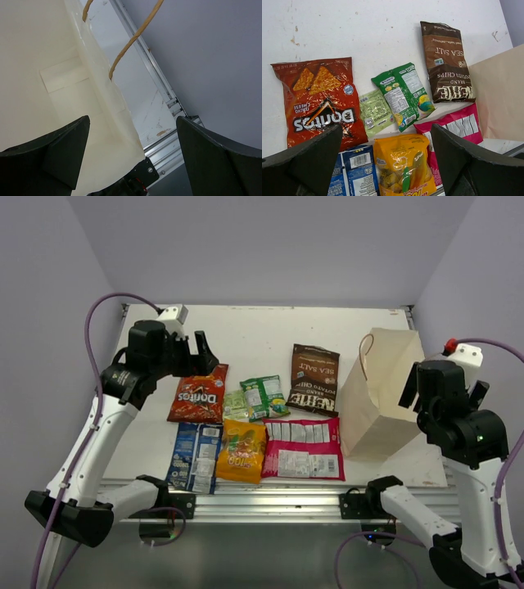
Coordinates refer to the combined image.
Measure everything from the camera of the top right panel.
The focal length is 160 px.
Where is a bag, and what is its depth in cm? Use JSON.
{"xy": [501, 98], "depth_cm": 44.6}
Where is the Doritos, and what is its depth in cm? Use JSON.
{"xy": [319, 102], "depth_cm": 34.5}
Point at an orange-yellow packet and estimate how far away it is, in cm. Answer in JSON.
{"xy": [405, 167], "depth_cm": 35.1}
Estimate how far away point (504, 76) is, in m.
0.435
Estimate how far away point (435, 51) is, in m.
0.475
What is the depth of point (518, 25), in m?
0.673
